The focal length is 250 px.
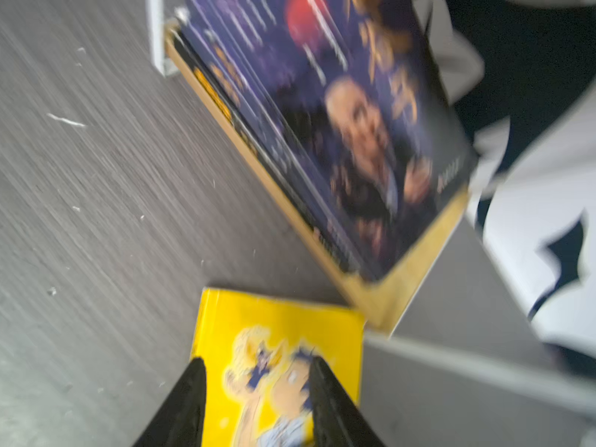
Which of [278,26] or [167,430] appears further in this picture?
[278,26]

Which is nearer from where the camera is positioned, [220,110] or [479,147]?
[220,110]

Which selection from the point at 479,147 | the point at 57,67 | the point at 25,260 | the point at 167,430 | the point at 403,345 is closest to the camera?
the point at 167,430

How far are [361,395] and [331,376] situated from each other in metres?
0.198

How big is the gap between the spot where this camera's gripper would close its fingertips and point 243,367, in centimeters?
10.6

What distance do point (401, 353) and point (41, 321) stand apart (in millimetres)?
314

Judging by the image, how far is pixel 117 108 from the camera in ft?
0.581

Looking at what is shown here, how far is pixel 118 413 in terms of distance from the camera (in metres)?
0.150

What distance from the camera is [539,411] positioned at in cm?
39.1

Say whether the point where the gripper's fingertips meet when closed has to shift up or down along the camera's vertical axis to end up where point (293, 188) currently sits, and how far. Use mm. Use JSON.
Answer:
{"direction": "up", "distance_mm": 75}

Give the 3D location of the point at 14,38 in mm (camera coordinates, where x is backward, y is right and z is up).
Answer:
(-150, -200, 124)

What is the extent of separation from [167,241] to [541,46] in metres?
0.393

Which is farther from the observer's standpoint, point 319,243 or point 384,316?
point 384,316

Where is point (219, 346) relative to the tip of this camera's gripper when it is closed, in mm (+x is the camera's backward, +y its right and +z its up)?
(-84, -42, -33)

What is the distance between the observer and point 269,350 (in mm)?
194

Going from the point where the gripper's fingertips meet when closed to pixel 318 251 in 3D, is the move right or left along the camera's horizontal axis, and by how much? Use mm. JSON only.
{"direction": "right", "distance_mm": 31}

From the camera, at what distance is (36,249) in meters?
0.140

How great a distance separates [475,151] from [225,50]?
352 mm

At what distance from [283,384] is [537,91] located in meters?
0.377

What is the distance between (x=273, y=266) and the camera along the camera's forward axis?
0.223 m

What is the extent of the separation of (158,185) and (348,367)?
21.2 cm

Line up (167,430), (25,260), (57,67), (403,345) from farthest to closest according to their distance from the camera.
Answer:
1. (403,345)
2. (57,67)
3. (25,260)
4. (167,430)

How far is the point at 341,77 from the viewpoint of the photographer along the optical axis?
18.1cm

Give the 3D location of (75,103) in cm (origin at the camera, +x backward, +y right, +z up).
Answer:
(-16.3, -16.5, 8.4)

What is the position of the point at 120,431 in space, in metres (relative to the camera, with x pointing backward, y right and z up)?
(-0.149, -0.118, -0.130)

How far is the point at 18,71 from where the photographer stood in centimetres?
14.8

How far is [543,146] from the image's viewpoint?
33.2 centimetres
